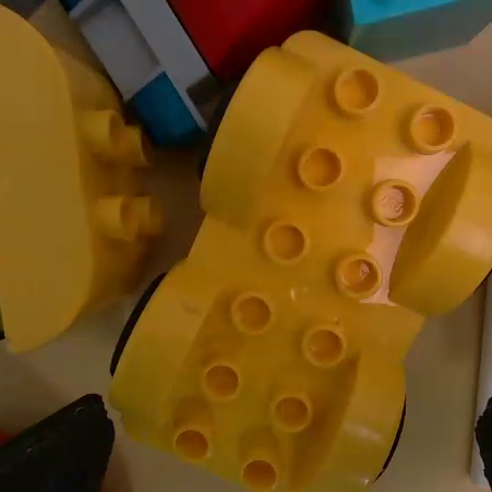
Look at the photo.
Q: How much should the end effector move right or left, up or down, and forward or back to get to the curved yellow block at (71, 215)? Measure in cm. A rough figure will do. Just the number. Positive means right and down and forward.
A: (-4, -5, 0)
Q: Before approaching the red block at (229, 32), how far must I move horizontally and vertically to be lined up? Measure in cm. A rough figure will do. Just the number. Count right and down as positive.
A: (-1, -8)
Q: I need the distance between the fingertips and the teal block at (388, 30). Measure in cm. A rough figure will do. Just the number.
A: 8
Q: Checking: how far is the red block at (229, 32) from my camera right now? Measure in cm. A rough figure will do. Just the number.
A: 8
